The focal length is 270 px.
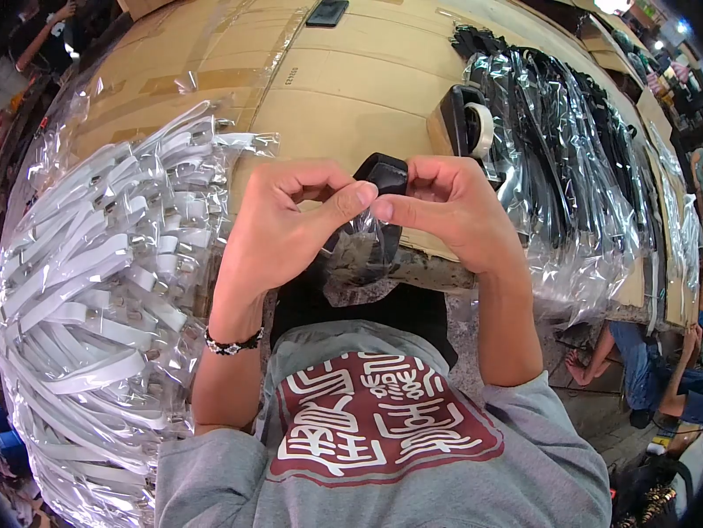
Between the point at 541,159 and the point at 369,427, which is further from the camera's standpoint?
the point at 541,159

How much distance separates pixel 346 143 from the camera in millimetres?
411

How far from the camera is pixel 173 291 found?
1.027 feet

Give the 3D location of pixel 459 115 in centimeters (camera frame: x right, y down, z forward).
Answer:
(16.8, -23.1, 35.1)

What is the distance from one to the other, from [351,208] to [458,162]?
0.300ft

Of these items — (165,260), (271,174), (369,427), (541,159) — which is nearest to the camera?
(271,174)

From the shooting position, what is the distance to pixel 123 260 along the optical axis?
0.272 metres

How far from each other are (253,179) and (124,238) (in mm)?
268

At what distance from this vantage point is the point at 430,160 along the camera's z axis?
0.643 feet

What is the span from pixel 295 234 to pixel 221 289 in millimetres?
72

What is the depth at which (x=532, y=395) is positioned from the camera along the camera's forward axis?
24.1 centimetres

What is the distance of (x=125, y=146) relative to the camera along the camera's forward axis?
1.115 ft

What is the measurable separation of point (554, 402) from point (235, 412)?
1.240 feet

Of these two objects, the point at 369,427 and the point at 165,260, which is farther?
the point at 165,260

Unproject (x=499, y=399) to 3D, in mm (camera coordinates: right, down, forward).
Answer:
(181, 162, 261)

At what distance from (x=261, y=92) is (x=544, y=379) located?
644mm

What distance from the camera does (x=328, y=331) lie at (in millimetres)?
477

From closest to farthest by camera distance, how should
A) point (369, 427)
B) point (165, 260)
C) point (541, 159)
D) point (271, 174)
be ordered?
point (271, 174)
point (369, 427)
point (165, 260)
point (541, 159)

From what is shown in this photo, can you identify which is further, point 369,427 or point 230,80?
point 230,80

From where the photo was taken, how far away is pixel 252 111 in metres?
0.404

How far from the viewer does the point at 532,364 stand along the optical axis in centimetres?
25.3

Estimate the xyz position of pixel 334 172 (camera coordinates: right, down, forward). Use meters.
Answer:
(-0.012, -0.065, 0.185)

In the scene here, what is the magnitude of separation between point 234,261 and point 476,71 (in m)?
0.589
